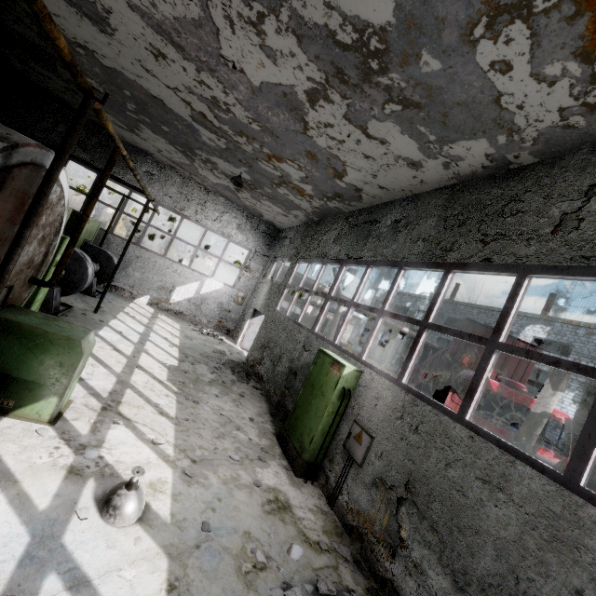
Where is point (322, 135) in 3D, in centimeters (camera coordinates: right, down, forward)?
(56, -366, 671)

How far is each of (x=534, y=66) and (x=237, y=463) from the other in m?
7.38

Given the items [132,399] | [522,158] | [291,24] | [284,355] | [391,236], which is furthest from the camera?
[284,355]

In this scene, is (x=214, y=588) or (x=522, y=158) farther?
(x=522, y=158)

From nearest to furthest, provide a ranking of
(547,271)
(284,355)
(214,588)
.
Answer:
(214,588) → (547,271) → (284,355)

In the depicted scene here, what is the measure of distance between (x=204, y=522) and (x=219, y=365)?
727cm

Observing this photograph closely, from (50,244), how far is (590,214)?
336 inches

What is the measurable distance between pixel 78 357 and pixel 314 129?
631 centimetres

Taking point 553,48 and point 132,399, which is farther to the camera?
point 132,399

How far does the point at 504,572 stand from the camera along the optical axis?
3.17 m

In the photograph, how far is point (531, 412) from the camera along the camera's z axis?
27.0 ft

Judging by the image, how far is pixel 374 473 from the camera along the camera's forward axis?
5.07m

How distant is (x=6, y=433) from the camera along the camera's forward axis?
3986 mm

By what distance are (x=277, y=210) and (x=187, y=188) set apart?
17.1ft

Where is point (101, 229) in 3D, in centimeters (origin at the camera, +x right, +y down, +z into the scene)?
(-957, -333, 1448)

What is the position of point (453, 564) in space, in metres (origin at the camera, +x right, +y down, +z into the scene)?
(1.87, 3.20, 3.58)

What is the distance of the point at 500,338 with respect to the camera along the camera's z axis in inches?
167

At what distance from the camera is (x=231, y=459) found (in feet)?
18.6

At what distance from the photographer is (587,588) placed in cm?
266

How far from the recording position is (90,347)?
16.1ft

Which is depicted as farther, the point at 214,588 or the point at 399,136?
the point at 399,136

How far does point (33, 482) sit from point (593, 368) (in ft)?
21.2

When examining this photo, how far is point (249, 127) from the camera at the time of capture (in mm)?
7789
